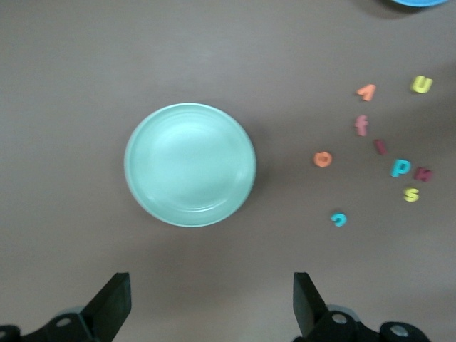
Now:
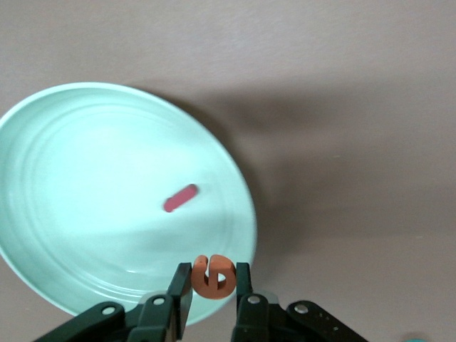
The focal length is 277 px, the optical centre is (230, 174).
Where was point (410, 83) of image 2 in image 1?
[304, 92]
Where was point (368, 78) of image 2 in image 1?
[288, 92]
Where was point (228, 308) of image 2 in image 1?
[243, 212]
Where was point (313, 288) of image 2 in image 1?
[283, 192]
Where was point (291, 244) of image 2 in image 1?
[269, 170]
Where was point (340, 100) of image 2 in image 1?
[279, 101]
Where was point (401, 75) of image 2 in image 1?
[301, 89]
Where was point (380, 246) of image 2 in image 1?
[308, 164]
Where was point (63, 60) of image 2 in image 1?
[161, 97]
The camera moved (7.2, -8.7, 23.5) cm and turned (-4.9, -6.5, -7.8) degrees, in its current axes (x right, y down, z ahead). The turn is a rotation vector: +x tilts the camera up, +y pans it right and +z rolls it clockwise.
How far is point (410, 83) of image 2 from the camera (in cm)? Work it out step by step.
Match in image 1: (304, 92)
Lens distortion: small
Without the rotation = (304, 92) rotated by (4.9, 6.5, 7.8) degrees = (355, 76)
Parallax in x = 355 − 410 = -55 px
Pixels from centre = 355 − 230 = 125 px
Depth = (focal length × move right − pixels from centre × move ahead) ÷ parallax = (277 × 7.2 − 125 × 23.5) ÷ (-55) = (1994.4 − 2937.5) ÷ (-55) = -943.1 ÷ (-55) = 17.1 cm
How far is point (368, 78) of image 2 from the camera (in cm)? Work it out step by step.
Match in image 1: (288, 92)
Lens distortion: small
Without the rotation = (288, 92) rotated by (4.9, 6.5, 7.8) degrees = (337, 74)
Parallax in x = 337 − 368 = -31 px
Pixels from centre = 337 − 230 = 107 px
Depth = (focal length × move right − pixels from centre × move ahead) ÷ parallax = (277 × 7.2 − 107 × 23.5) ÷ (-31) = (1994.4 − 2514.5) ÷ (-31) = -520.1 ÷ (-31) = 16.8 cm
